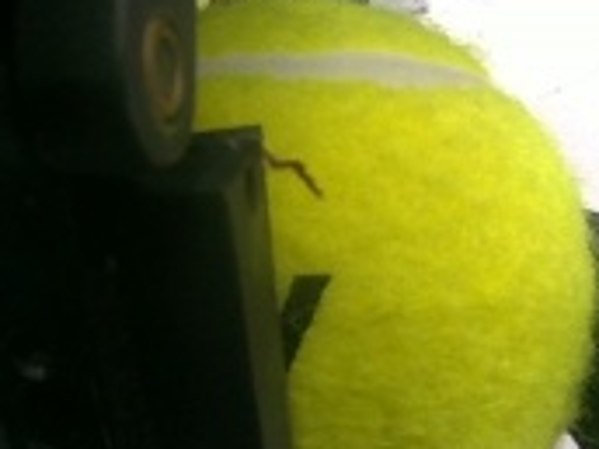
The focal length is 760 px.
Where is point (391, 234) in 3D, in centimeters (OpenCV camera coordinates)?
(0.6, 0.1, 5.5)

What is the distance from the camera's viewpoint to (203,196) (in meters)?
0.048

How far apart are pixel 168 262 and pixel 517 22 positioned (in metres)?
0.362

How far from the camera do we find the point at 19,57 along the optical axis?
0.132 feet

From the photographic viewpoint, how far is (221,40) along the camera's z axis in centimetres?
6.3

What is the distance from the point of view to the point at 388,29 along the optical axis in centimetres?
6.6

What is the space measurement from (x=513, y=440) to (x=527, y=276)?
14 mm

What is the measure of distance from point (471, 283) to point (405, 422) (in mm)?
11

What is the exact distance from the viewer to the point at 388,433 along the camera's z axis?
57 millimetres

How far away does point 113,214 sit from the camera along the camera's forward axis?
0.049 m

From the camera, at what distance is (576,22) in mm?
383

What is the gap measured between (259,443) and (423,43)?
0.036m

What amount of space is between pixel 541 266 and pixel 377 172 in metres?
0.016

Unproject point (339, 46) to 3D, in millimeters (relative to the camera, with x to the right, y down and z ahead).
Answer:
(3, -14, 63)

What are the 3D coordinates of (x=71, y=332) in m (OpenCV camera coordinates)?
(-0.013, 0.006, 0.042)

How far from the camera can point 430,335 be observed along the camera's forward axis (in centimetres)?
5.5

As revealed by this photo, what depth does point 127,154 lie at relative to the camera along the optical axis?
43 millimetres
